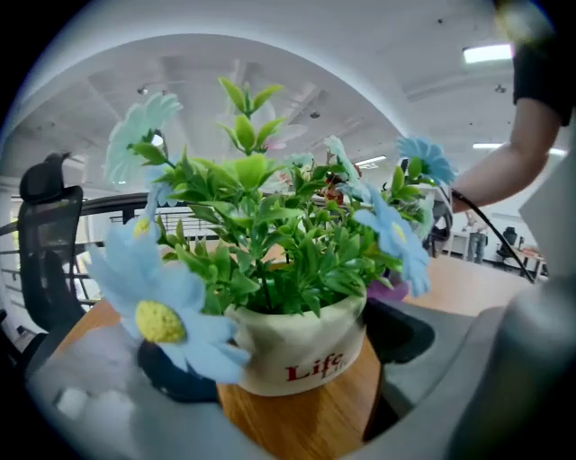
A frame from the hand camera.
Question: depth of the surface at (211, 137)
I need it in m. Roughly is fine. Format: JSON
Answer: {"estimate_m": 3.6}

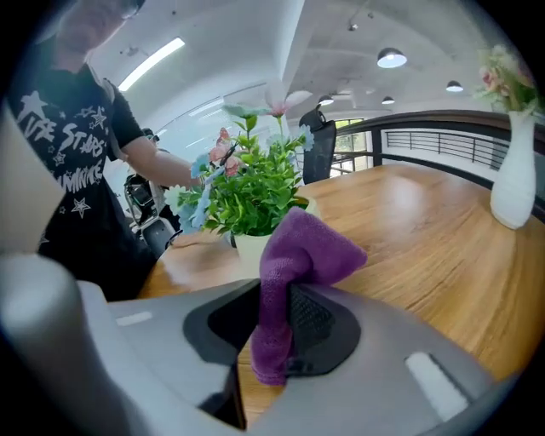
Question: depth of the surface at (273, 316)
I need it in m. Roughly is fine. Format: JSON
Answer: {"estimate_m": 0.1}

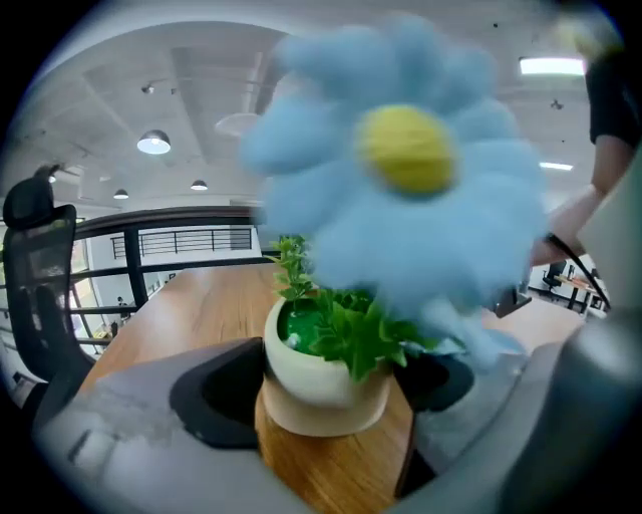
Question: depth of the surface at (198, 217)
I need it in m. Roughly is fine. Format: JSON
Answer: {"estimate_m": 0.5}

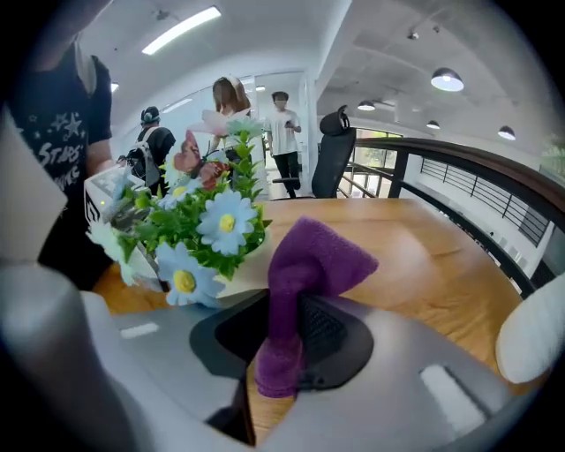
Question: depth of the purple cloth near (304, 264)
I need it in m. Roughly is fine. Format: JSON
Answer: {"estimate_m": 0.1}

